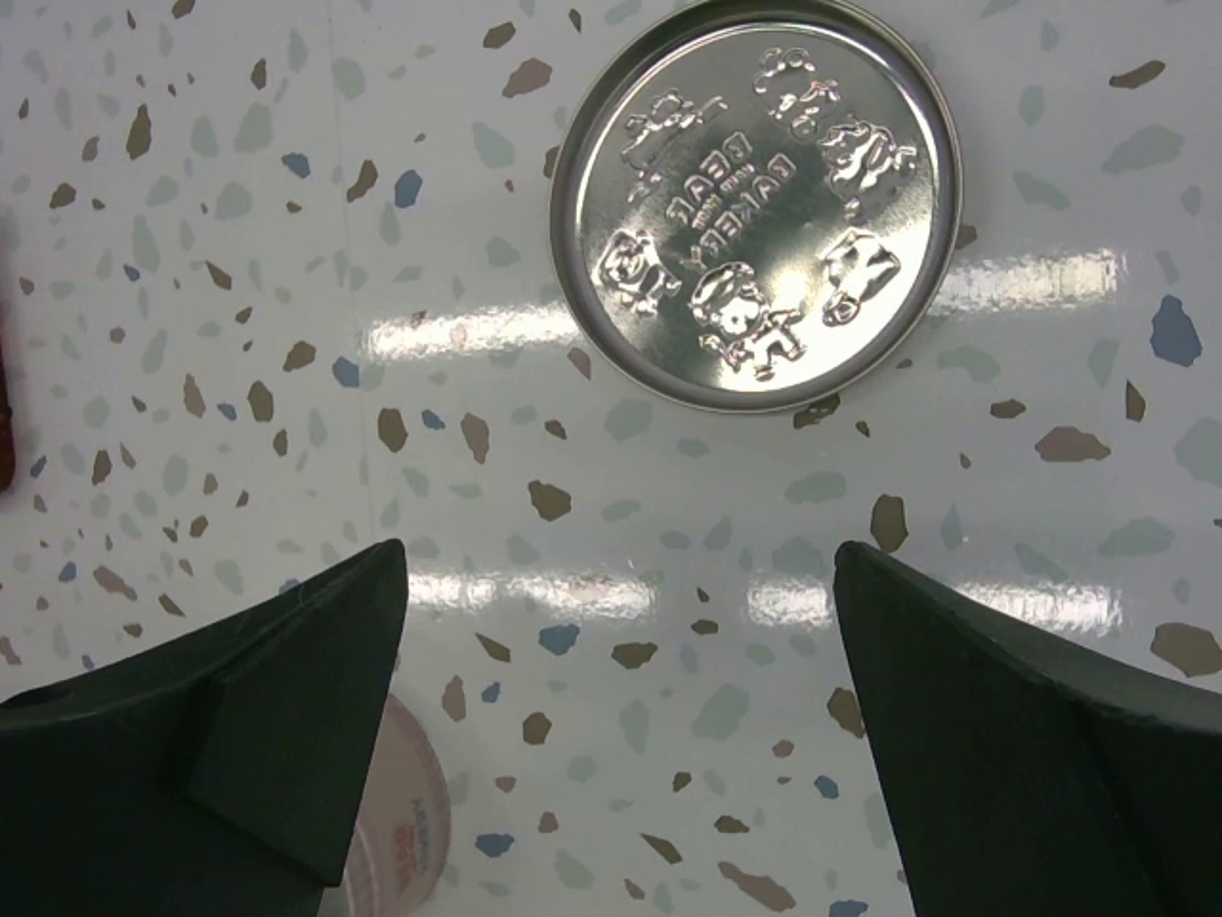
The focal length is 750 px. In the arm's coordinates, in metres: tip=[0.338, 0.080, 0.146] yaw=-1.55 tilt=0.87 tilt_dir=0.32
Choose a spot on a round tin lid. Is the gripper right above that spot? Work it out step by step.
Round tin lid: pixel (757, 186)
Spot straight below the gripper: (743, 497)
Error right in the image ≈ 0.006 m
Error up in the image ≈ 0.108 m
Image right, in the arm's axes = (cos(yaw), sin(yaw)) = (cos(-1.55), sin(-1.55)) = (0.021, -1.000)
Image up, in the arm's axes = (-sin(yaw), cos(yaw)) = (1.000, 0.021)
Move = error right × image right + error up × image up = 0.006 × (0.021, -1.000) + 0.108 × (1.000, 0.021) = (0.108, -0.004) m
New position = tip + move = (0.338, 0.080) + (0.108, -0.004) = (0.446, 0.076) m
Length of the move = √(0.108² + (-0.004)²) = 0.108 m
Lined up (within 0.02 m)? 0.108 ≥ 0.02, so no
